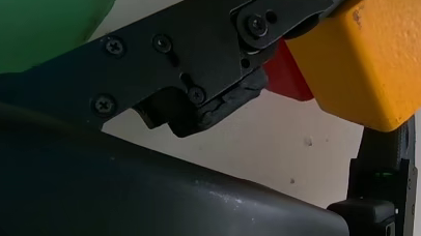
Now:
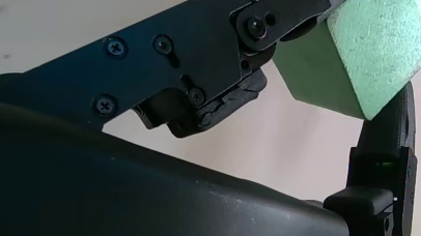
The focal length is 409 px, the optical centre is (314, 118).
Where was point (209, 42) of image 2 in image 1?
on the gripper
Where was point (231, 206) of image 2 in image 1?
on the gripper
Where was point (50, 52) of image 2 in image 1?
out of view
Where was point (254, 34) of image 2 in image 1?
on the gripper
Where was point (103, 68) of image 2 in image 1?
on the gripper
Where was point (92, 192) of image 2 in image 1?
on the gripper
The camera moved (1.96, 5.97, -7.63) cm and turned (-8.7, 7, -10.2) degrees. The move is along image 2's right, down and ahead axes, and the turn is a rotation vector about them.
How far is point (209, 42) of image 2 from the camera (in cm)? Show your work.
In image 1: it moves with the camera, so can't triangulate
Estimated depth ≈ 8.5 cm
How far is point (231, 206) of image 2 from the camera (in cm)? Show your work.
In image 1: it moves with the camera, so can't triangulate
Estimated depth ≈ 6.8 cm
